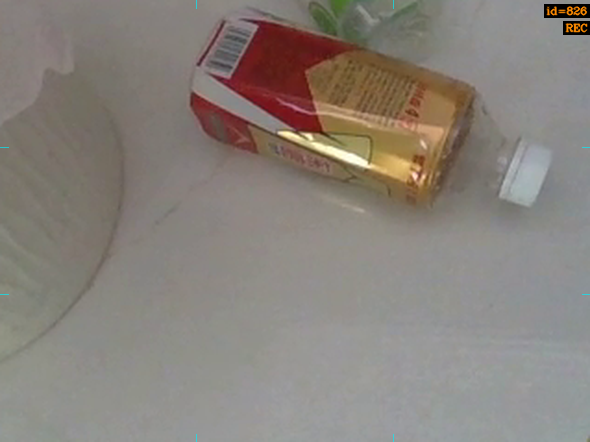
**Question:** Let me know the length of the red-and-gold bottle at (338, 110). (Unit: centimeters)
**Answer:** 18.0

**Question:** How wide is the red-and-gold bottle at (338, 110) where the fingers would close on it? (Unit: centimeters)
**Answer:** 6.4

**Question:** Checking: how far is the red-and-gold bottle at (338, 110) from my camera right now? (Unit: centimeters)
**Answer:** 35.4

